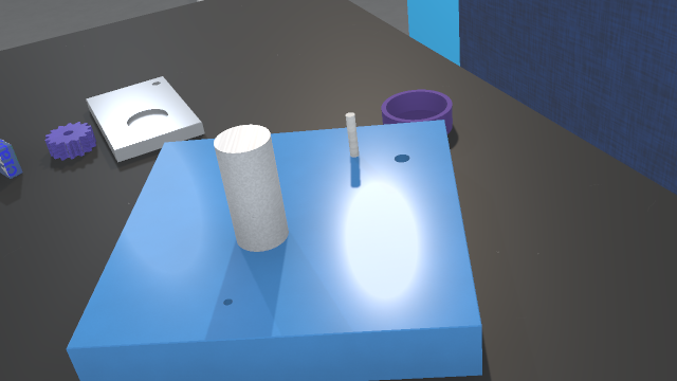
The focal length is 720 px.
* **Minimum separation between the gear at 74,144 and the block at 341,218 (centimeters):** 10 cm
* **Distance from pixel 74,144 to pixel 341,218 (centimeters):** 28 cm
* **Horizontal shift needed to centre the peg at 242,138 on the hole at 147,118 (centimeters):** 24 cm
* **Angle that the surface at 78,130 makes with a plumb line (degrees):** 90°
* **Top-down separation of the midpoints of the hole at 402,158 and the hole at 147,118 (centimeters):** 25 cm
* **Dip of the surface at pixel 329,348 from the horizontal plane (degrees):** 90°
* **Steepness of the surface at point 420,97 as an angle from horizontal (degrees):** 89°
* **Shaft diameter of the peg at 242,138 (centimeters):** 3 cm
